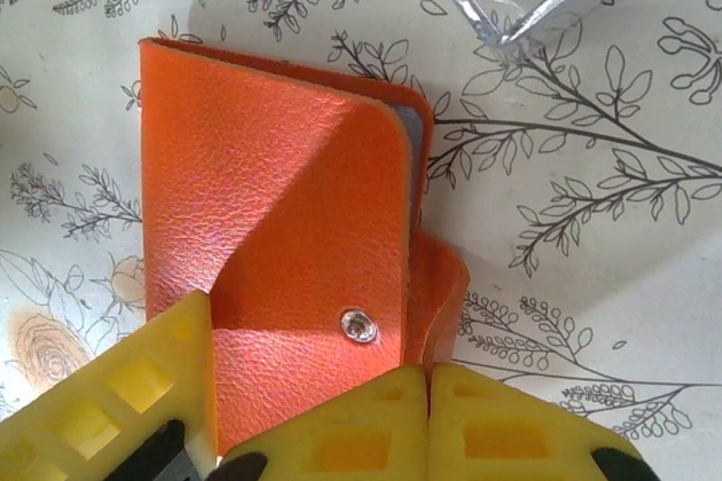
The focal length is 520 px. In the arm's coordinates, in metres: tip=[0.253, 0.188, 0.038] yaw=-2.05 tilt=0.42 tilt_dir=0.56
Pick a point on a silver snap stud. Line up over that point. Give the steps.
Silver snap stud: at (352, 329)
Going straight down, the gripper lands at: (462, 336)
Gap right in the image ≈ -0.020 m
Gap up in the image ≈ 0.004 m
Image right, in the arm's axes = (cos(yaw), sin(yaw)) = (cos(-2.05), sin(-2.05)) = (-0.461, -0.887)
Image up, in the arm's axes = (-sin(yaw), cos(yaw)) = (0.887, -0.461)
Move = gap right · image right + gap up · image up = -0.020 · (-0.461, -0.887) + 0.004 · (0.887, -0.461) = (0.013, 0.016) m
New position = tip + move = (0.253, 0.188) + (0.013, 0.016) = (0.266, 0.204) m
Distance to move = √(0.013² + 0.016²) = 0.021 m
Lined up to begin with (within 0.02 m)? 0.021 ≥ 0.02, so no
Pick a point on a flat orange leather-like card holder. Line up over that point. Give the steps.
Flat orange leather-like card holder: at (285, 181)
Going straight down, the gripper lands at: (462, 336)
Gap right in the image ≈ -0.034 m
Gap up in the image ≈ 0.034 m
Image right, in the arm's axes = (cos(yaw), sin(yaw)) = (cos(-2.05), sin(-2.05)) = (-0.461, -0.887)
Image up, in the arm's axes = (-sin(yaw), cos(yaw)) = (0.887, -0.461)
Move = gap right · image right + gap up · image up = -0.034 · (-0.461, -0.887) + 0.034 · (0.887, -0.461) = (0.046, 0.014) m
New position = tip + move = (0.253, 0.188) + (0.046, 0.014) = (0.299, 0.202) m
Distance to move = √(0.046² + 0.014²) = 0.048 m
Lined up to begin with (within 0.02 m)? 0.048 ≥ 0.02, so no
